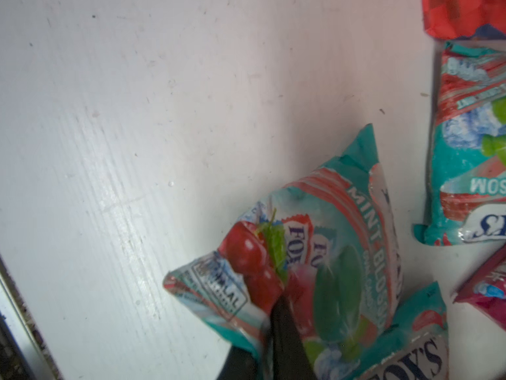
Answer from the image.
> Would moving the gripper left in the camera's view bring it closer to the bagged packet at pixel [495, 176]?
no
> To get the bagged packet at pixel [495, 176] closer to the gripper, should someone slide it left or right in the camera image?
left
